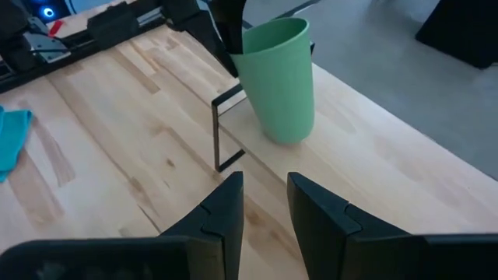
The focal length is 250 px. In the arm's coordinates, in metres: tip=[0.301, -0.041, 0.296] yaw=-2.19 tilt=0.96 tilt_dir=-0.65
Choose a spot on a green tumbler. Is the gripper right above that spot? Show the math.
Green tumbler: at (276, 77)
Where the gripper would land: (247, 274)
Offset right in the image ≈ 0.019 m
Offset up in the image ≈ 0.137 m
Image right, in the arm's axes = (cos(yaw), sin(yaw)) = (cos(-2.19), sin(-2.19)) = (-0.580, -0.814)
Image up, in the arm's axes = (-sin(yaw), cos(yaw)) = (0.814, -0.580)
Move = offset right * image right + offset up * image up = 0.019 * (-0.580, -0.814) + 0.137 * (0.814, -0.580) = (0.100, -0.095) m
Goal = tip + move = (0.301, -0.041) + (0.100, -0.095) = (0.401, -0.136) m
Length of the move = sqrt(0.100^2 + (-0.095)^2) = 0.138 m
Lined up (within 0.02 m)? 0.138 >= 0.02, so no
